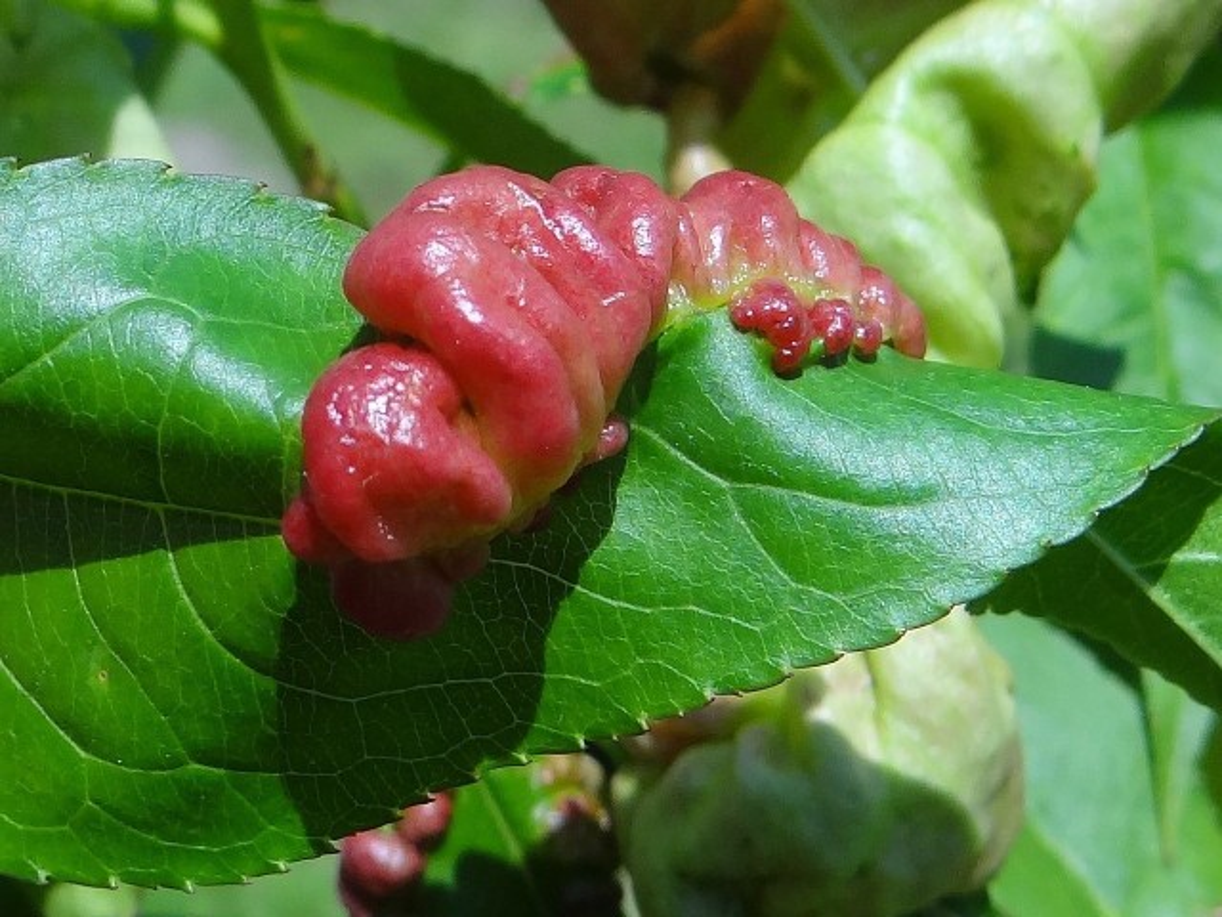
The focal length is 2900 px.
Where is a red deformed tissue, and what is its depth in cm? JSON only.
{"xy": [535, 356], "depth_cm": 14.5}
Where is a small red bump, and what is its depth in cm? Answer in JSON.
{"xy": [776, 321], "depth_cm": 16.1}
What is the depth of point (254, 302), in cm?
16.1
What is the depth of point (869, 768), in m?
0.19
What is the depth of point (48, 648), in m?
0.17
